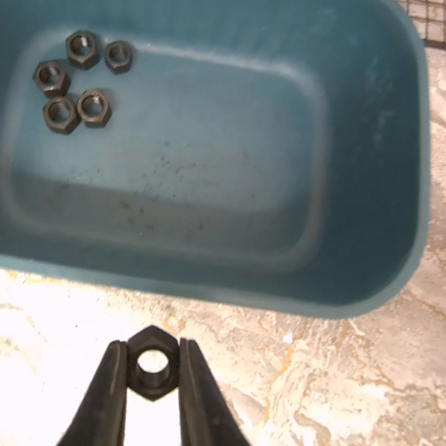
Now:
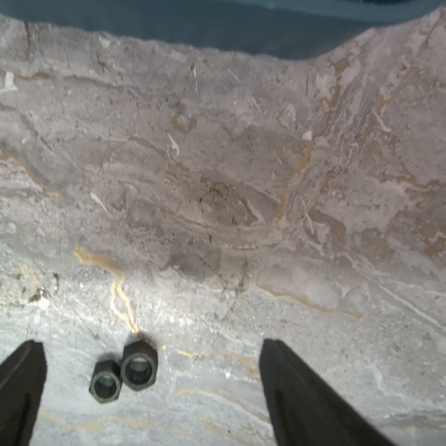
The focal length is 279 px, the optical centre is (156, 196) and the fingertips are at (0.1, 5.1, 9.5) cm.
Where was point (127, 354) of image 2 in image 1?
out of view
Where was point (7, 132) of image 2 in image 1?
[13, 331]
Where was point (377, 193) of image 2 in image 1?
[358, 397]
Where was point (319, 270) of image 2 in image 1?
out of view
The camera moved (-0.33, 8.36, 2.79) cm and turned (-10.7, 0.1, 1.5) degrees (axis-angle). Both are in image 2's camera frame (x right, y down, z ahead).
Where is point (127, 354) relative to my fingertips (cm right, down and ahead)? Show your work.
Same point in image 1: out of view, so can't triangulate
Depth by eye ≈ 16.3 cm
Right of the camera ≈ -1.7 cm
Down from the camera ≈ 8.6 cm
Offset = (right, down, depth) − fingertips = (-1.7, 8.6, 16.3) − (0.1, 5.1, 9.5) = (-1.8, 3.5, 6.8) cm
Between the fingers? no
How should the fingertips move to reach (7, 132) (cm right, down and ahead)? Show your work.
Same point in image 1: (13, 331)
Lens distortion: small, but non-square pixels can throw off triangulation
Depth by eye ≈ 16.4 cm
Right of the camera ≈ -8.7 cm
Down from the camera ≈ -3.5 cm
Offset = (right, down, depth) − fingertips = (-8.7, -3.5, 16.4) − (0.1, 5.1, 9.5) = (-8.8, -8.6, 6.9) cm
Between the fingers? no
